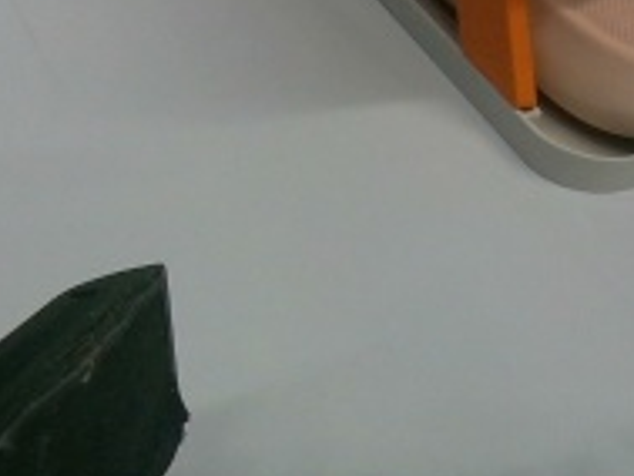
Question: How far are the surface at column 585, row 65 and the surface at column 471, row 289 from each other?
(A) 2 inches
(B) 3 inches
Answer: (B)

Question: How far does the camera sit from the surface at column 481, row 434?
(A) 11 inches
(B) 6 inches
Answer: (B)

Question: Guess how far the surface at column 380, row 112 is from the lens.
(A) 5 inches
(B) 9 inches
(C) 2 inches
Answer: (B)

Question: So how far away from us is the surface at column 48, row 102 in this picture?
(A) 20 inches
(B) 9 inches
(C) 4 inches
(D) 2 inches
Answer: (B)

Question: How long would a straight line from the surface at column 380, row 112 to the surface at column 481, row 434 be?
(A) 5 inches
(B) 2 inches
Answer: (A)

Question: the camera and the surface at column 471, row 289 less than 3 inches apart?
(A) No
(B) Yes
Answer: (A)

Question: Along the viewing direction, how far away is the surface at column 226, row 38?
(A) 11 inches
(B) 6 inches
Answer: (A)

